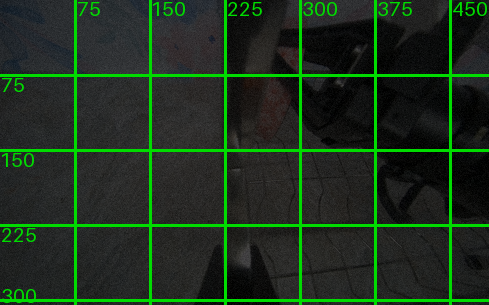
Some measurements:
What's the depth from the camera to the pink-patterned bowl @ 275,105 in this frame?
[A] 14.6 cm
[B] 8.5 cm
A
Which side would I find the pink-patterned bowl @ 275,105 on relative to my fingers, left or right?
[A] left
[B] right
B
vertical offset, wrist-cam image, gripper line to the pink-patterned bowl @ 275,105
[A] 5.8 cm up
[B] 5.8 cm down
A
